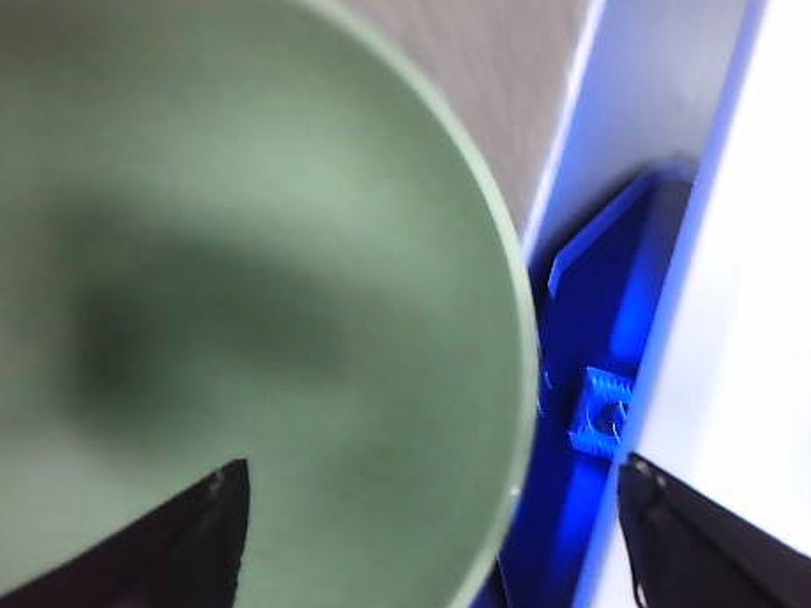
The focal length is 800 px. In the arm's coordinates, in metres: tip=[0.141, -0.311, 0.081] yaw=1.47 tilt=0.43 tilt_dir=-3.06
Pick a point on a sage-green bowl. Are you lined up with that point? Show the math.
Sage-green bowl: at (181, 230)
Where the gripper would land: (451, 457)
Gap right in the image ≈ -0.071 m
Gap up in the image ≈ 0.056 m
Image right, in the arm's axes = (cos(yaw), sin(yaw)) = (cos(1.47), sin(1.47)) = (0.101, 0.995)
Image up, in the arm's axes = (-sin(yaw), cos(yaw)) = (-0.995, 0.101)
Move = gap right × image right + gap up × image up = -0.071 × (0.101, 0.995) + 0.056 × (-0.995, 0.101) = (-0.063, -0.065) m
New position = tip + move = (0.141, -0.311) + (-0.063, -0.065) = (0.078, -0.376) m
Length of the move = √((-0.063)² + (-0.065)²) = 0.091 m
Lined up (within 0.02 m)? 0.091 ≥ 0.02, so no
